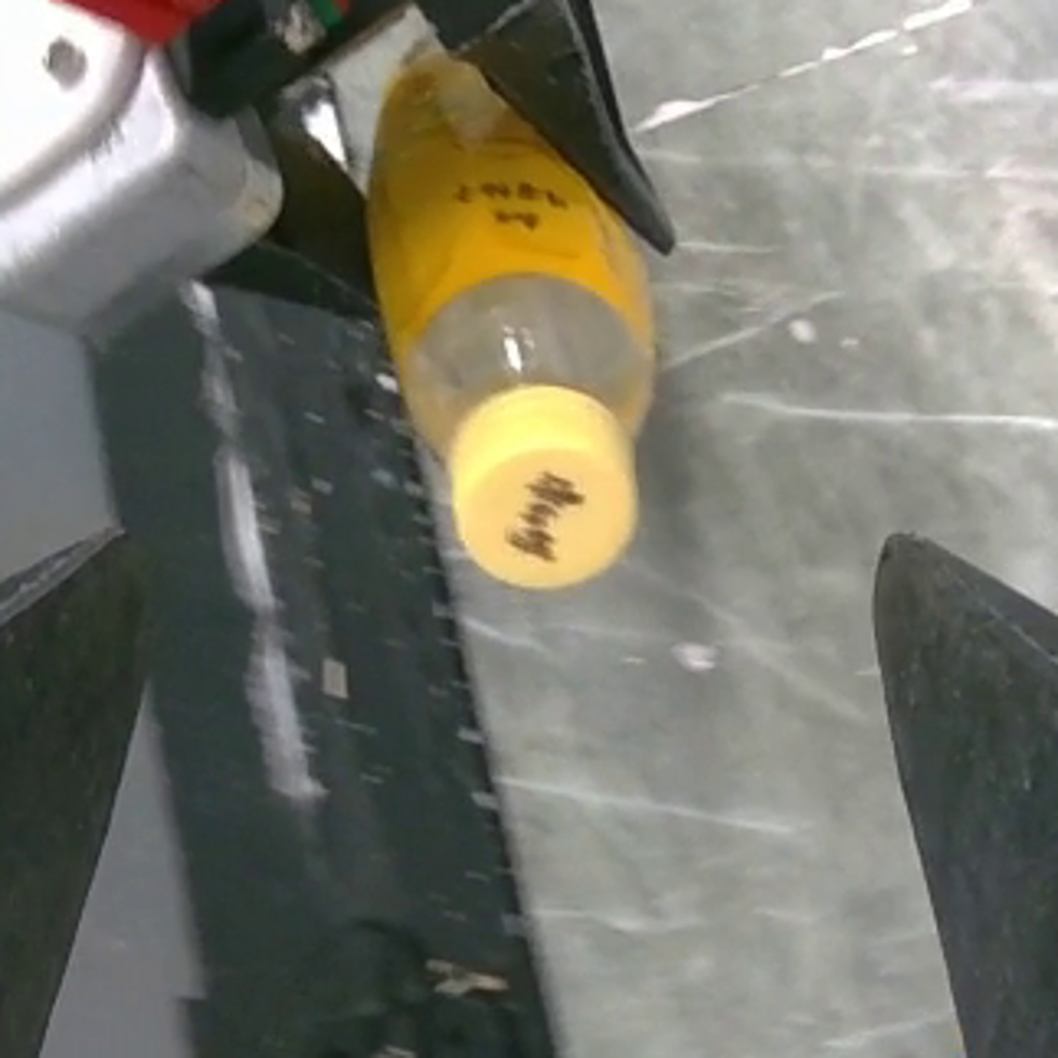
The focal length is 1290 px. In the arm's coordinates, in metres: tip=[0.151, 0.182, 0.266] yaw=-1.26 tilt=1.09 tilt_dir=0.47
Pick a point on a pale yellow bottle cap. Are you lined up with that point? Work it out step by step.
Pale yellow bottle cap: pixel (542, 460)
Going straight down, the gripper lands at: (798, 621)
Error right in the image ~ -0.012 m
Error up in the image ~ 0.019 m
Image right, in the arm's axes = (cos(yaw), sin(yaw)) = (cos(-1.26), sin(-1.26)) = (0.306, -0.952)
Image up, in the arm's axes = (-sin(yaw), cos(yaw)) = (0.952, 0.306)
Move = error right * image right + error up * image up = -0.012 * (0.306, -0.952) + 0.019 * (0.952, 0.306) = (0.014, 0.017) m
Goal = tip + move = (0.151, 0.182) + (0.014, 0.017) = (0.165, 0.199) m
Length of the move = sqrt(0.014**2 + 0.017**2) = 0.022 m
Lined up (within 0.02 m)? 0.022 >= 0.02, so no
